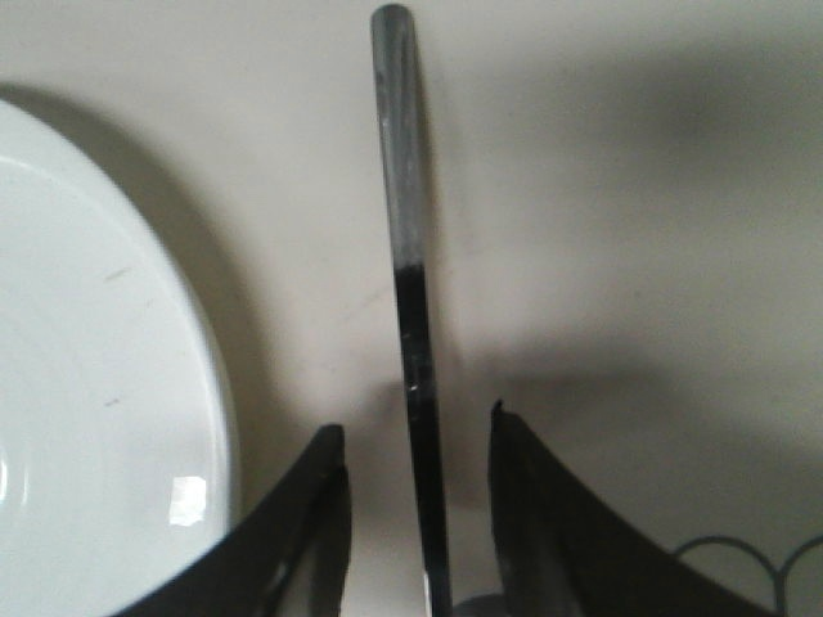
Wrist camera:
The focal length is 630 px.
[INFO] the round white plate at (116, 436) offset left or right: 7.1 cm to the left
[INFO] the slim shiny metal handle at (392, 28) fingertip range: 9.3 cm
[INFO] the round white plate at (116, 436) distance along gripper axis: 2.9 cm
